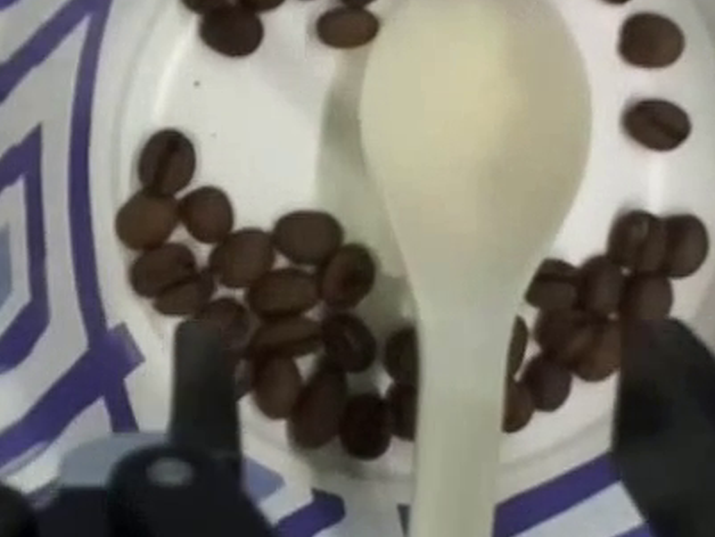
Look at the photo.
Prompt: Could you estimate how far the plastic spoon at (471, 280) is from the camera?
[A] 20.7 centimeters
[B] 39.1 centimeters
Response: [A]

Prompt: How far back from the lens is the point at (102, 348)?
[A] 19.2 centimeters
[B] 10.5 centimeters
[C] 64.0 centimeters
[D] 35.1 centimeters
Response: [A]

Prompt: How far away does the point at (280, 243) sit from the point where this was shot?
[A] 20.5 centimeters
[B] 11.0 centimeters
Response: [A]

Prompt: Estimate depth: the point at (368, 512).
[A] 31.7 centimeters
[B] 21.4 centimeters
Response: [B]

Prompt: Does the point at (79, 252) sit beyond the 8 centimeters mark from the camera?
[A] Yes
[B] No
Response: [A]

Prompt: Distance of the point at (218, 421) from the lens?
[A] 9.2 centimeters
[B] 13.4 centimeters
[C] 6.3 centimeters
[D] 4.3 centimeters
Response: [B]

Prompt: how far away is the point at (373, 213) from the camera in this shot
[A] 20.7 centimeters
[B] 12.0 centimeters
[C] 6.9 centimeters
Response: [A]

